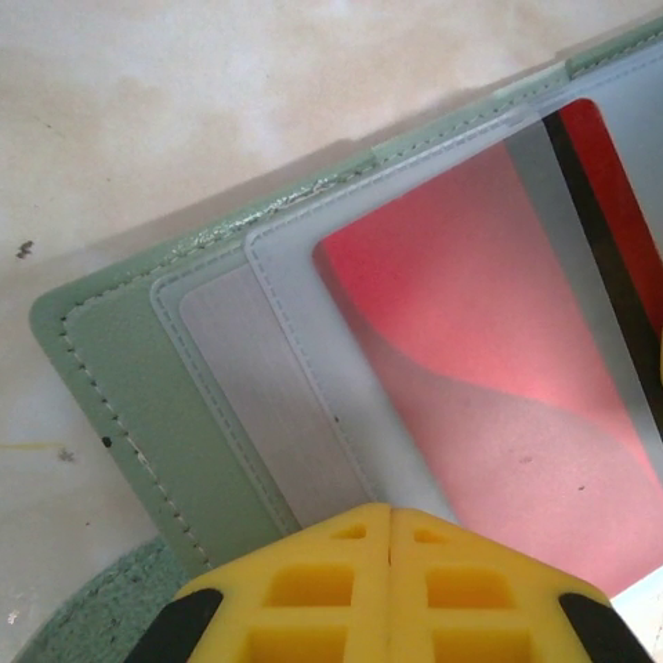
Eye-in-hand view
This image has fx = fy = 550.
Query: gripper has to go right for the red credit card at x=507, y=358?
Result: yes
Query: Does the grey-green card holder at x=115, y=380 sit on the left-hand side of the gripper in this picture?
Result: yes
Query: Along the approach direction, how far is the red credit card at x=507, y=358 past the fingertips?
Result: 1.6 centimeters.
